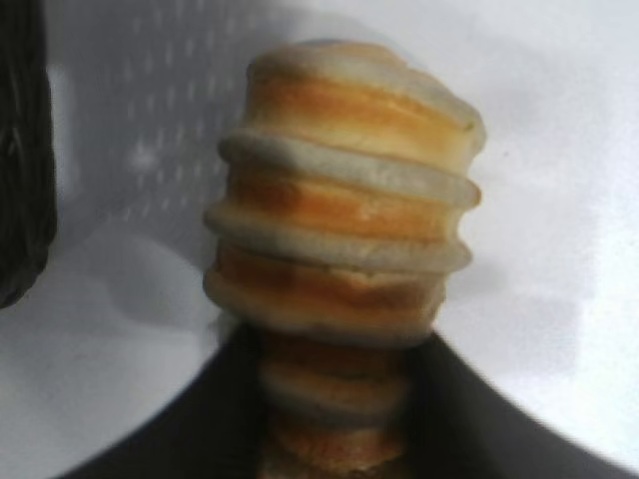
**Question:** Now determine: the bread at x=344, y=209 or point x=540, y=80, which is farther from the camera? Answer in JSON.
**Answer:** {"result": "point x=540, y=80"}

